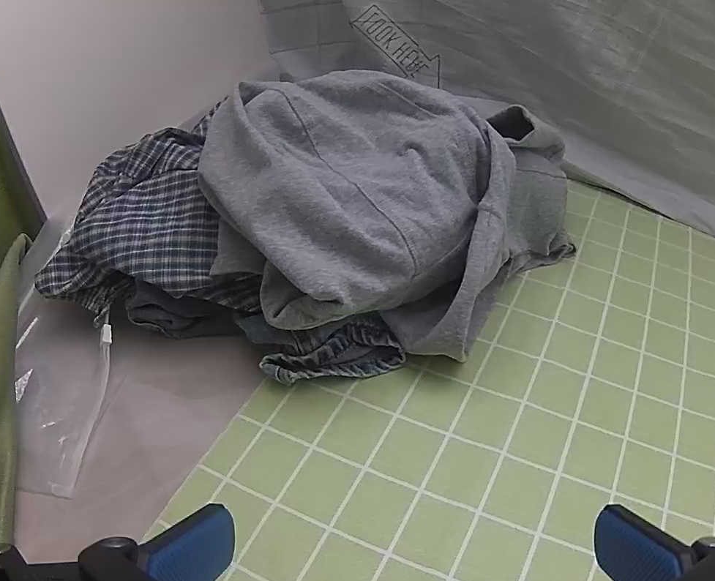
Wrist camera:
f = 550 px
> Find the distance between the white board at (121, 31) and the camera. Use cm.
approx. 48.8cm
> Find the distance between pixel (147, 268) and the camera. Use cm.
approx. 37.5cm
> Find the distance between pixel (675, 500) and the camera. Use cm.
approx. 28.4cm
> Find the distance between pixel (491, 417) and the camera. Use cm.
approx. 34.8cm
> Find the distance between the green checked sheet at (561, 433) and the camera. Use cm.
approx. 33.3cm
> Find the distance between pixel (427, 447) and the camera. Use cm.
approx. 33.1cm
